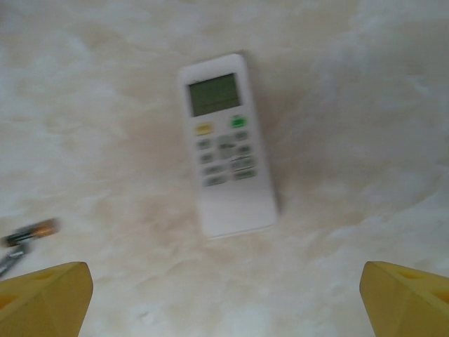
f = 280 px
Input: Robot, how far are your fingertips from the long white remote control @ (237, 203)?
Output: 9.7 cm
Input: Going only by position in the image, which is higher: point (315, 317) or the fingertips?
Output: the fingertips
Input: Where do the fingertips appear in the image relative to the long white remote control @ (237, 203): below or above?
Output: below
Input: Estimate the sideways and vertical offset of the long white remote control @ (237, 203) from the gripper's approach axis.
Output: 0.9 cm to the right / 2.9 cm down
